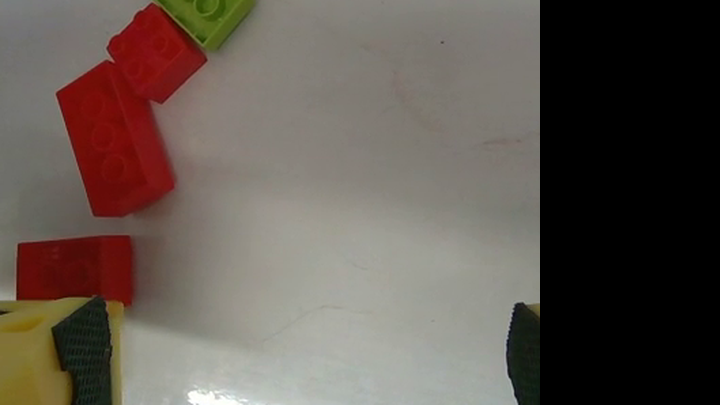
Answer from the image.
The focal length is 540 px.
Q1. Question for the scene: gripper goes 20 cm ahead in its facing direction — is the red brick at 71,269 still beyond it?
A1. Nope.

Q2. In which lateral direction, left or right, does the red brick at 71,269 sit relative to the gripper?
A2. Left.

